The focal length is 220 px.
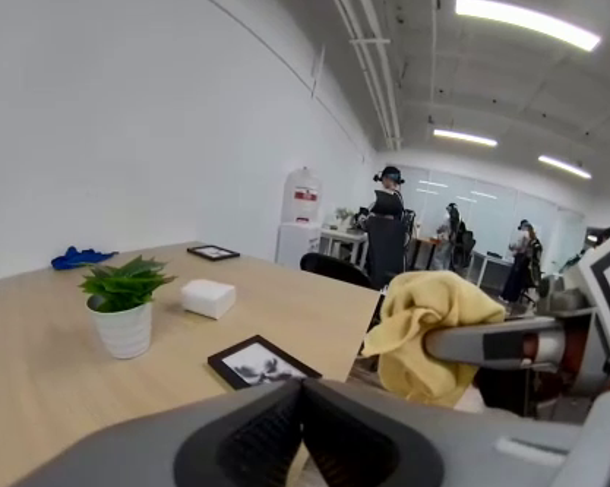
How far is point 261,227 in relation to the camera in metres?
1.76

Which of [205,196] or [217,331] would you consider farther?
[205,196]

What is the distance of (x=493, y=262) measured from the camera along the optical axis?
350.9cm

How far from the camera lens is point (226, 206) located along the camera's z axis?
1.38m

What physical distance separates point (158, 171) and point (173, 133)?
0.690 feet

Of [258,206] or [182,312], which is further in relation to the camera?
[258,206]

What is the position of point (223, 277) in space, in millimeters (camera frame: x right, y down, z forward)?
(-274, 109, 701)

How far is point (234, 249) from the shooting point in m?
1.52

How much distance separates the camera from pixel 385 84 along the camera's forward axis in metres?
2.70

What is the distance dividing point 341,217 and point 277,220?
1495mm

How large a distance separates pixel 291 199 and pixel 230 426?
195.0 cm

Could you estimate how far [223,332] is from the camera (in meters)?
0.39

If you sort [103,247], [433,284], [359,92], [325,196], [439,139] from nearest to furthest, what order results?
[433,284], [103,247], [325,196], [359,92], [439,139]

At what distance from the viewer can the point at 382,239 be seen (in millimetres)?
1551

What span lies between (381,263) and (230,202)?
110.6 centimetres

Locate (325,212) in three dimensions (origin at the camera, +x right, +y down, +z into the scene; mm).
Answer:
(272, -410, 2943)

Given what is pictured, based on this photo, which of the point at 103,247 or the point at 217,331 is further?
the point at 103,247

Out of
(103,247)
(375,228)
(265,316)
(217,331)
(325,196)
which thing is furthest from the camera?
(325,196)

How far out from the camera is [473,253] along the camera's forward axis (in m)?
3.77

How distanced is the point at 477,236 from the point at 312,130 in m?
3.92

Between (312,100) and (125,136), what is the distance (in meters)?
1.91

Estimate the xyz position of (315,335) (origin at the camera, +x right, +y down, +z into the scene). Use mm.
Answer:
(23, 191, 433)

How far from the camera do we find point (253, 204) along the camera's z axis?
5.363 feet
